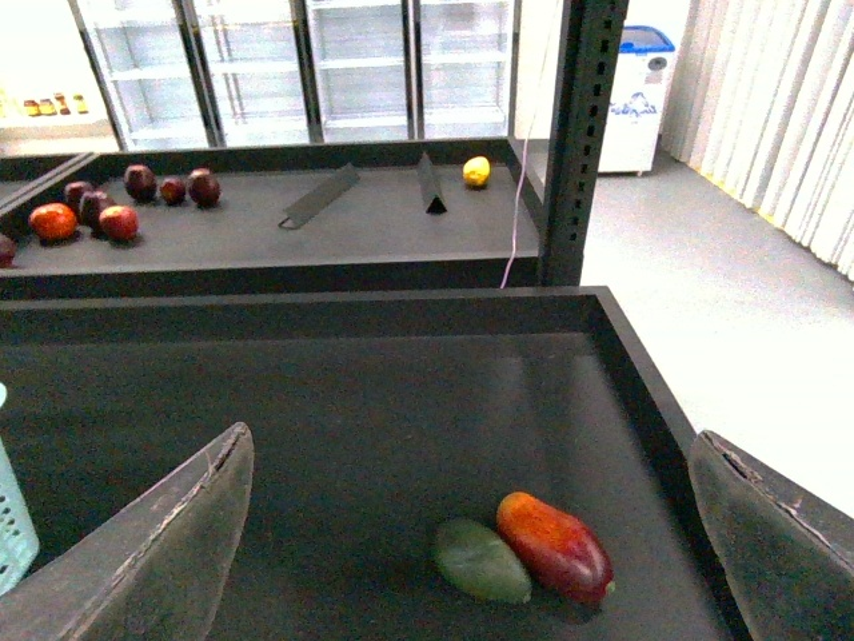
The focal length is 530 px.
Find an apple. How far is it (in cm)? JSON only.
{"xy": [120, 221], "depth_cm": 113.9}
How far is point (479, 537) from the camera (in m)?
0.488
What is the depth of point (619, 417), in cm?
68.4
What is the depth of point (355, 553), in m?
0.520
